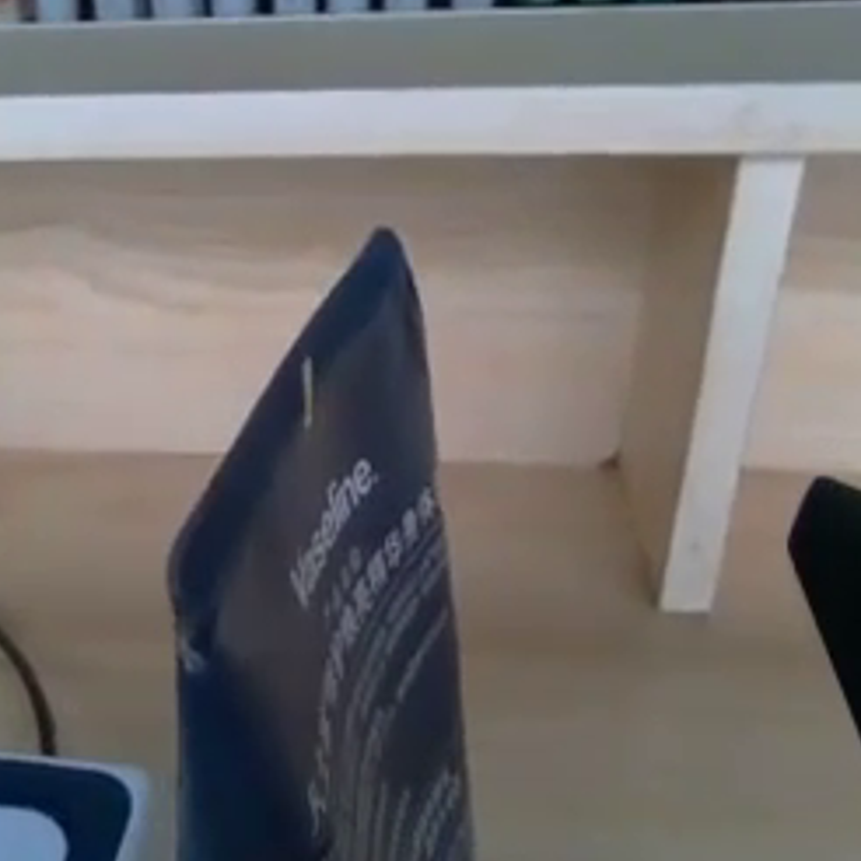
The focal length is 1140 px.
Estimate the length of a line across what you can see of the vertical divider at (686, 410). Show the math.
Actual size ≈ 15.4 cm
Opposite edges: (655, 601), (729, 159)
Size in the image = √((729 − 655)² + (601 − 159)²) = 448 px
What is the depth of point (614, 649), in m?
0.395
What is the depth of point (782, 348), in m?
0.465
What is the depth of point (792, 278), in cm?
44.8
